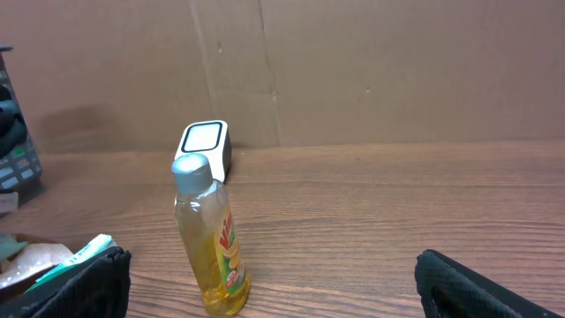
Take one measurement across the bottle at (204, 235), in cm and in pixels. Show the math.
Actual size ≈ 4.6 cm
Edge pixels: (183, 241), (234, 228)
Apparent size = √((234 − 183)² + (241 − 228)²) = 53 px
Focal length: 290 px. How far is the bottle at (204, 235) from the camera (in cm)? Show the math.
Distance from the camera = focal length × actual size / apparent size = 290 × 4.6 / 53 = 25.2 cm
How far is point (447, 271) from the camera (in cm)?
7.9
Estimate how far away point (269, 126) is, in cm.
64.4
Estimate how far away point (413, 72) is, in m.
0.532
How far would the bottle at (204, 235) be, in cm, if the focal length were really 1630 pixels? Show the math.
Distance from the camera = focal length × actual size / apparent size = 1630 × 4.6 / 53 = 141.5 cm
